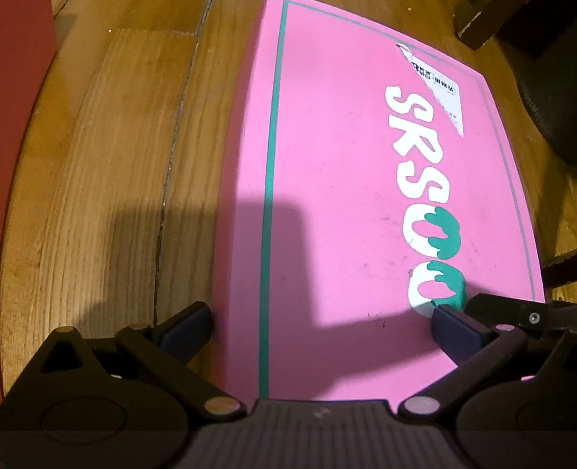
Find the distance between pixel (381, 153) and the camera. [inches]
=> Looks like 6.3 inches.
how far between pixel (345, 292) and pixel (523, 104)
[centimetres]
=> My estimate is 42.9 centimetres.
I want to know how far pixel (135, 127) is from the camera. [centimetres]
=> Its depth is about 18.3 centimetres.
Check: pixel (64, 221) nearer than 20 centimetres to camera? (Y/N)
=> Y
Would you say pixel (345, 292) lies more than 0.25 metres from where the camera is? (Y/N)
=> N
